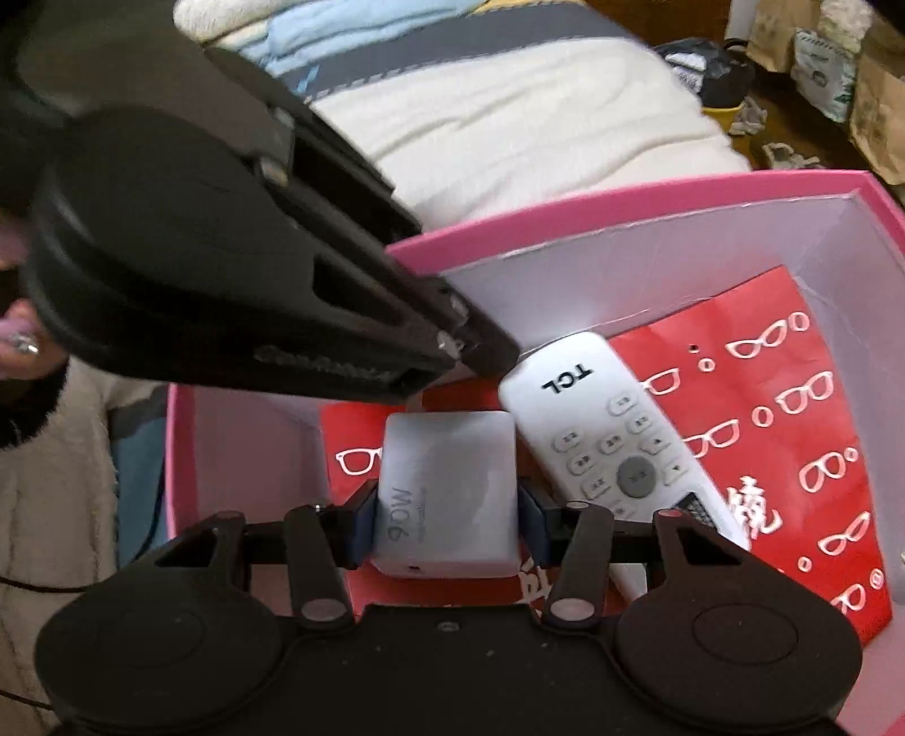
Input: How about the white charger block, does it exceed 2 cm across? (yes/no)
Output: yes
Input: How far is the white charger block from where the picture was taken?
Output: roughly 12.8 cm
